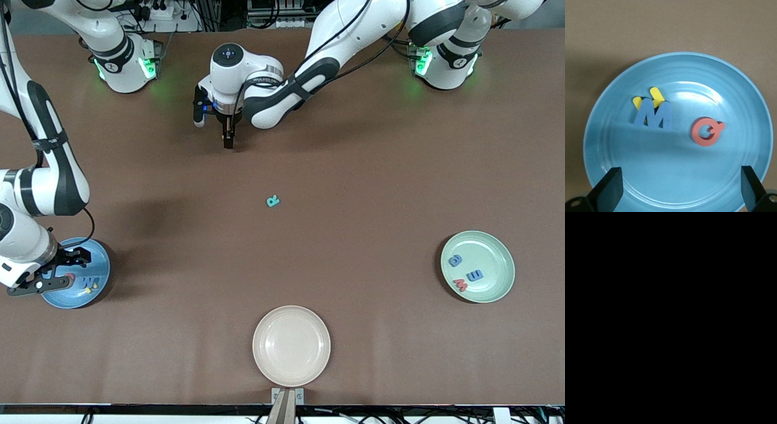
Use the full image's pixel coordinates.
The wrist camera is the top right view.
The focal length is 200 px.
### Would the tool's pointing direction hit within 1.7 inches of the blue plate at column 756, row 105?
No.

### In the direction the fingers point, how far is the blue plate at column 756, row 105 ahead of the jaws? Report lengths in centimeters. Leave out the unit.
6.4

